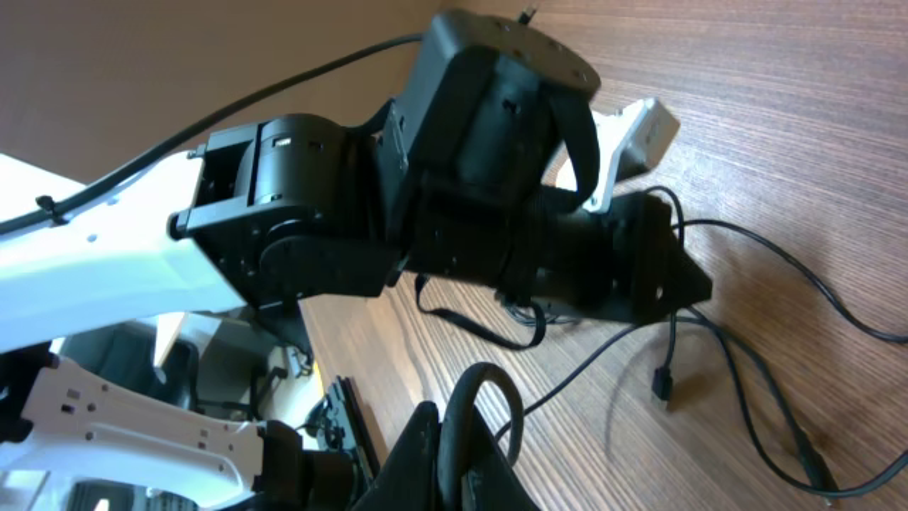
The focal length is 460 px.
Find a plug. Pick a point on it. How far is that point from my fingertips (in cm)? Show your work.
Where the fingertips would meet: at (448, 423), depth: about 9.5 cm
Plug: at (663, 382), depth: about 32.0 cm
Ahead = object depth - fingertip depth = 32.0 - 9.5 = 22.5 cm
Right of the fingertips: about 15.0 cm
Down from the fingertips: about 5.5 cm
Straight-line distance = sqrt(ahead^2 + right^2 + down^2) = sqrt(22.5^2 + 15.0^2 + 5.5^2) = 27.6 cm
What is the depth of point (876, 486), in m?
0.234
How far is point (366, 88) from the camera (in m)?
0.844
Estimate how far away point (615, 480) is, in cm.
33.0
